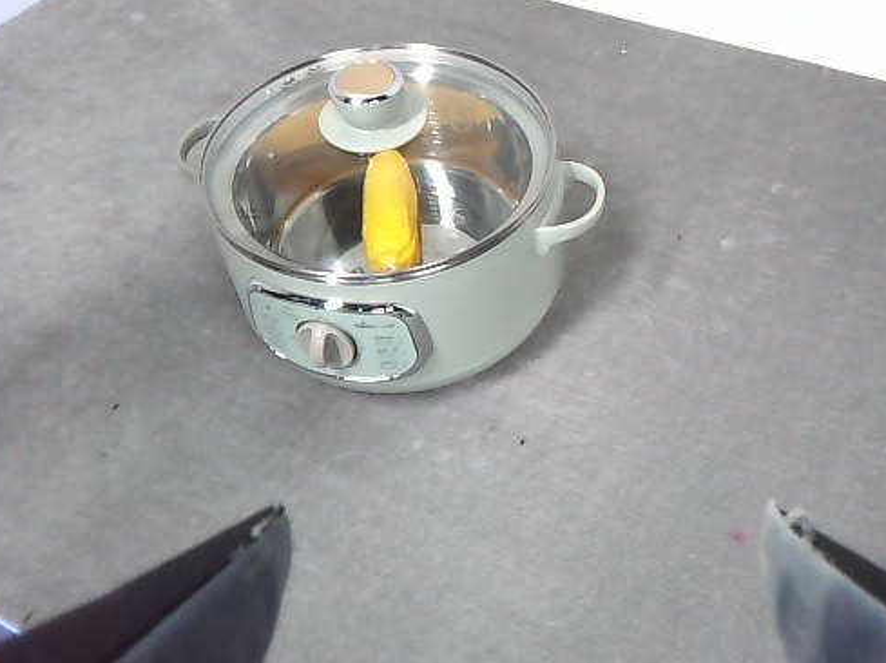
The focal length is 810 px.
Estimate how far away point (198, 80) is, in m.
0.820
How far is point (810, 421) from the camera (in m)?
0.576
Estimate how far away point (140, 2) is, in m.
0.907
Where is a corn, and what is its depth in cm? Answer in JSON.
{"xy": [390, 209], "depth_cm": 58.8}
